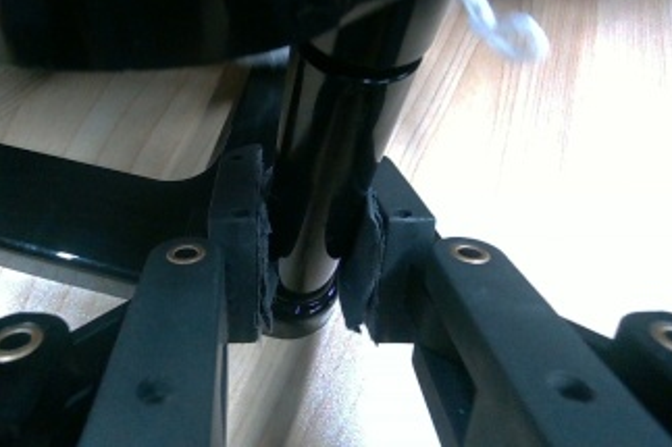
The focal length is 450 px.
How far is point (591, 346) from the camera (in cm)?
6.3
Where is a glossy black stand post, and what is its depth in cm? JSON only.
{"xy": [354, 67], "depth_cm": 5.8}
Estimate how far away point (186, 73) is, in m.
0.160
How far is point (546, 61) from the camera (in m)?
0.178
